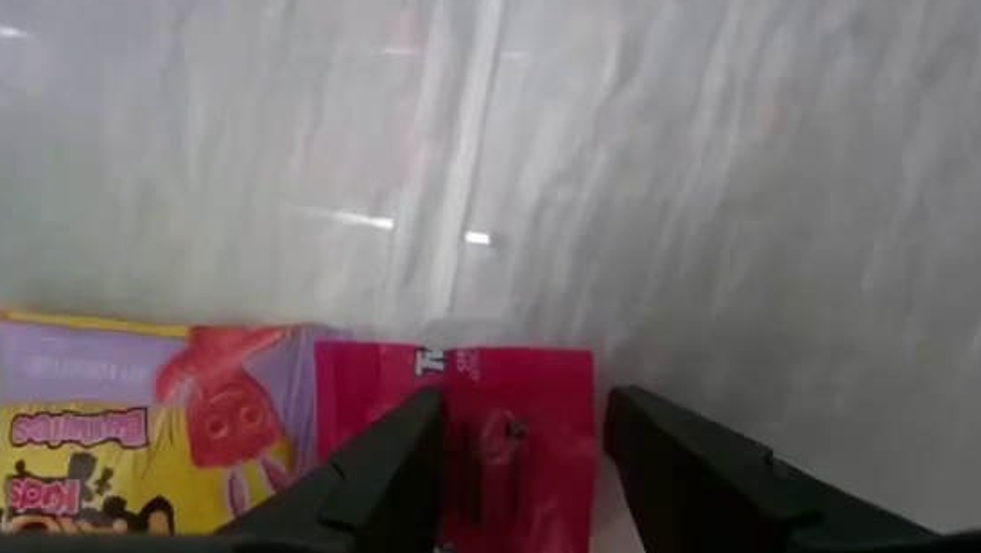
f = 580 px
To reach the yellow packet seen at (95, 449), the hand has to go left.
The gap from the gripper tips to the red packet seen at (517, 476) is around 1.5 centimeters.
